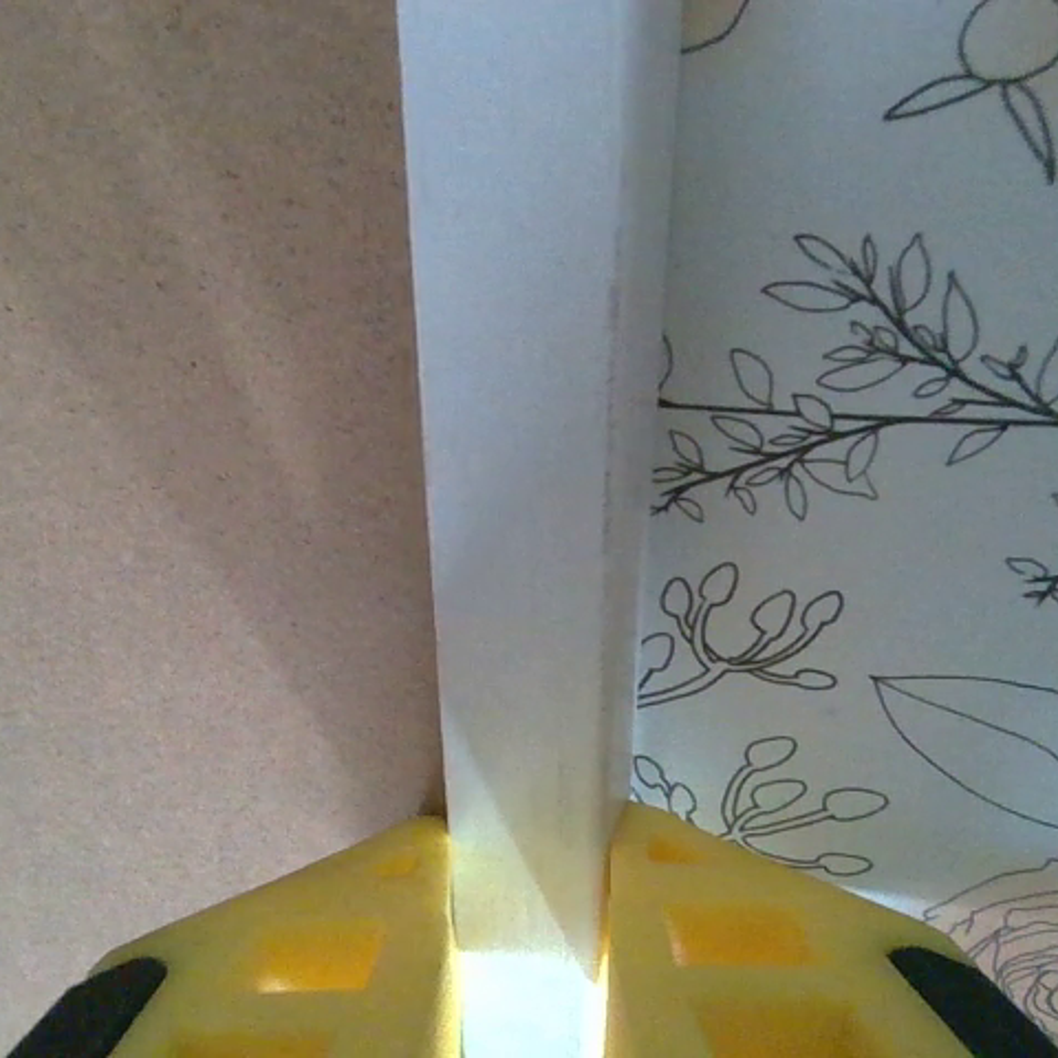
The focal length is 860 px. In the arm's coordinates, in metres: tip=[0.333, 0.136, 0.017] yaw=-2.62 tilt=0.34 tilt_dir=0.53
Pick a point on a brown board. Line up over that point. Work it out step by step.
Brown board: at (109, 439)
Spot straight below the gripper: (522, 856)
Error right in the image ≈ -0.051 m
Error up in the image ≈ 0.041 m
Image right, in the arm's axes = (cos(yaw), sin(yaw)) = (cos(-2.62), sin(-2.62)) = (-0.867, -0.498)
Image up, in the arm's axes = (-sin(yaw), cos(yaw)) = (0.498, -0.867)
Move = error right × image right + error up × image up = -0.051 × (-0.867, -0.498) + 0.041 × (0.498, -0.867) = (0.065, -0.010) m
New position = tip + move = (0.333, 0.136) + (0.065, -0.010) = (0.398, 0.126) m
Length of the move = √(0.065² + (-0.010)²) = 0.066 m
Already lined up (within 0.02 m)? 0.066 ≥ 0.02, so no
